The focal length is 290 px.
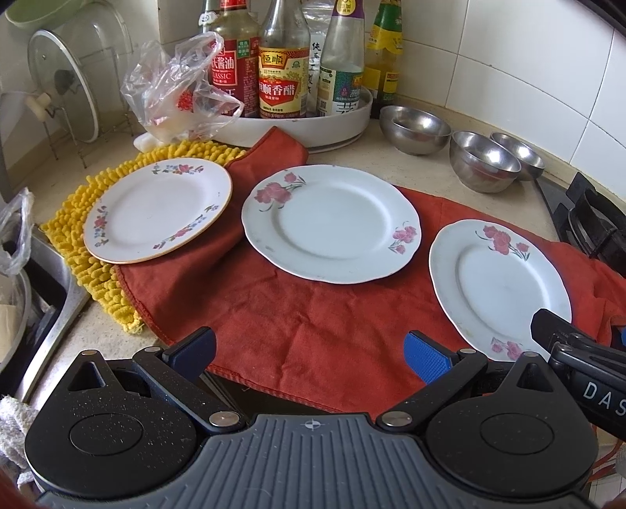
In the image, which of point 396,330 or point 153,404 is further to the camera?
point 396,330

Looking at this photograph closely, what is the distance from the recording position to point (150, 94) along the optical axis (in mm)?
263

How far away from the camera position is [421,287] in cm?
25.2

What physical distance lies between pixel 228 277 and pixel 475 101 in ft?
1.881

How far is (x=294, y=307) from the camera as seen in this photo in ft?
0.771

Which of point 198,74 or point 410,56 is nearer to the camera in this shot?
point 198,74

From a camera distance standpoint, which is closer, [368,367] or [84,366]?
[84,366]

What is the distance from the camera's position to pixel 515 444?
4.3cm

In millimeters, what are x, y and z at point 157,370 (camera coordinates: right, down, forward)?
(-49, 32, 78)

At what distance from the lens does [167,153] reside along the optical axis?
34.3 centimetres

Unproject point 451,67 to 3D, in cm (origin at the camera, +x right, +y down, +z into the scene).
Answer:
(27.2, -39.1, 43.3)

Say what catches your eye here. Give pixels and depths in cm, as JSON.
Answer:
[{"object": "yellow mat", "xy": [74, 204], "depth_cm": 27.5}, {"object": "small gold-rimmed plate", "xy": [159, 210], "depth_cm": 28.5}, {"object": "red cloth", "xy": [297, 325], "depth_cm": 22.2}]

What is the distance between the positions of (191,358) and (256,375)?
0.096 meters

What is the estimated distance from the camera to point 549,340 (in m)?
0.114

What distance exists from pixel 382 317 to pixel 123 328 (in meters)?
0.217

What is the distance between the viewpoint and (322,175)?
33.6 cm

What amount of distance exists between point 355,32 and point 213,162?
0.248m

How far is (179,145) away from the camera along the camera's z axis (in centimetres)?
35.5
